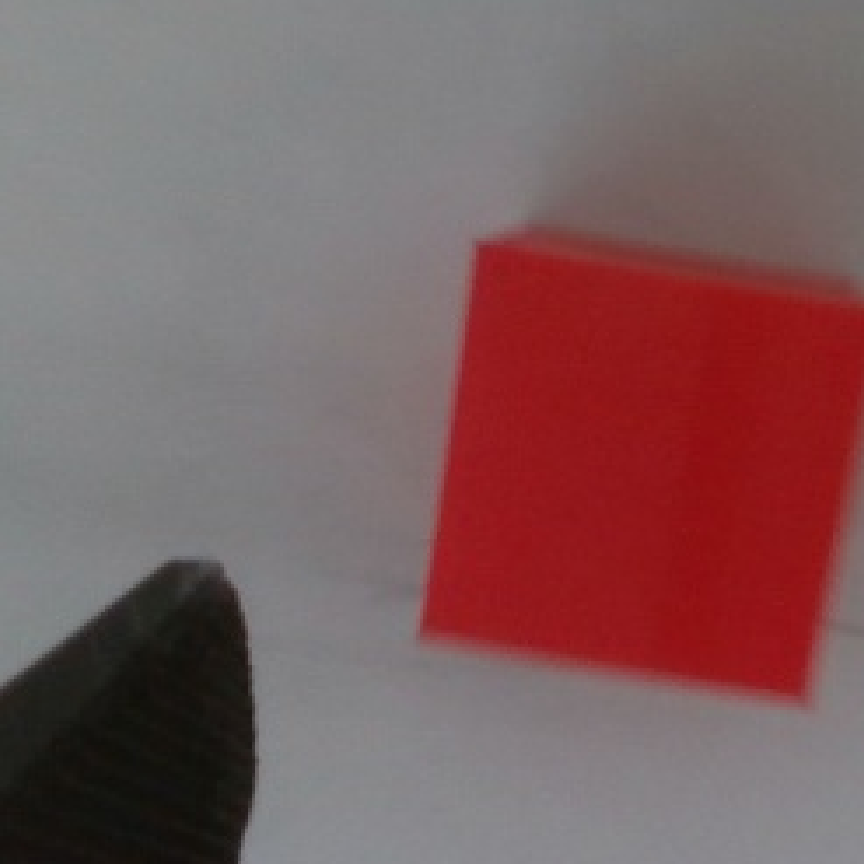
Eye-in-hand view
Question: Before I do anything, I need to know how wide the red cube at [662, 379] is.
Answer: 0.045 m

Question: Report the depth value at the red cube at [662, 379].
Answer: 0.177 m

